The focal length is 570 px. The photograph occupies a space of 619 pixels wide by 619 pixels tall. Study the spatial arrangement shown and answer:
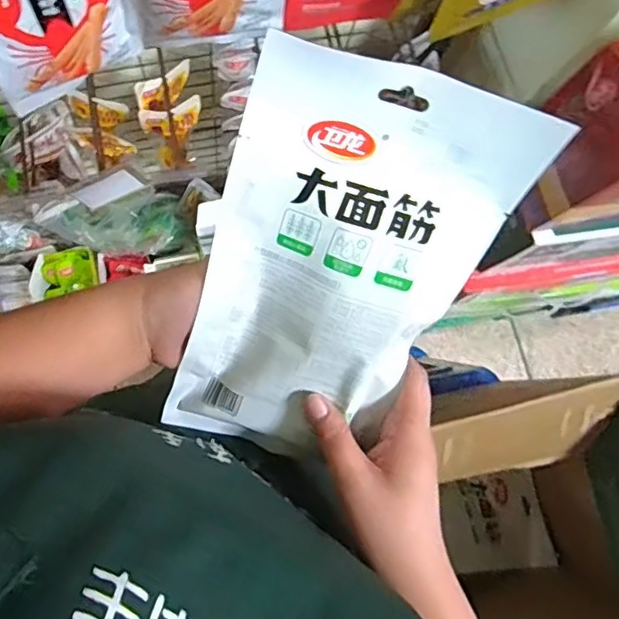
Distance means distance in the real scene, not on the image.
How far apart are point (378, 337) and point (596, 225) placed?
459mm

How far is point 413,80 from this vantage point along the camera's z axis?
26.8cm

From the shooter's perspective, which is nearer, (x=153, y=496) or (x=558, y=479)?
(x=153, y=496)

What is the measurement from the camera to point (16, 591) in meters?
0.191

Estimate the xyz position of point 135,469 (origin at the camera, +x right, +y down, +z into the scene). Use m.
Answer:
(-0.080, 0.070, 0.261)

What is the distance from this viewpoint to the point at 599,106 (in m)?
0.520

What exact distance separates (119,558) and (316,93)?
0.711 ft

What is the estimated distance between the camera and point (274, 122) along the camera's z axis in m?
0.282

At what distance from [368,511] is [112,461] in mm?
153

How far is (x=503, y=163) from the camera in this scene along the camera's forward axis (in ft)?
0.956

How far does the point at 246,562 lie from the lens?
0.820 ft

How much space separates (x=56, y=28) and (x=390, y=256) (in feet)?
0.983

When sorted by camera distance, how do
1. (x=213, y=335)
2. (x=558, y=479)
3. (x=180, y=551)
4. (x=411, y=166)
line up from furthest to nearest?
(x=558, y=479) → (x=213, y=335) → (x=411, y=166) → (x=180, y=551)

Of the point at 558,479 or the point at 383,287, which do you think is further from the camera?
the point at 558,479

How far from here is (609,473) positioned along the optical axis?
67.9 centimetres

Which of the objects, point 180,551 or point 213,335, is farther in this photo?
point 213,335

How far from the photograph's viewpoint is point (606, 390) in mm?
630

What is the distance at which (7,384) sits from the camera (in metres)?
0.312

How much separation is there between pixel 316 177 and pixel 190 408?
183 mm

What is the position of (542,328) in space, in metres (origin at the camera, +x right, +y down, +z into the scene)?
(0.529, 0.027, 1.503)

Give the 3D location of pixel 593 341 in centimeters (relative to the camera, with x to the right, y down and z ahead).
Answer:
(62.9, 5.3, 148.7)

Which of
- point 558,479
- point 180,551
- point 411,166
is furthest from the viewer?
point 558,479

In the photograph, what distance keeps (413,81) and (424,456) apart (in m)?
0.210
